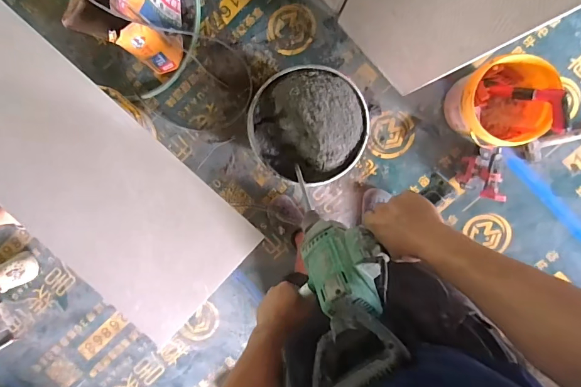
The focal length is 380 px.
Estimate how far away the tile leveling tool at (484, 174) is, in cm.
117.6
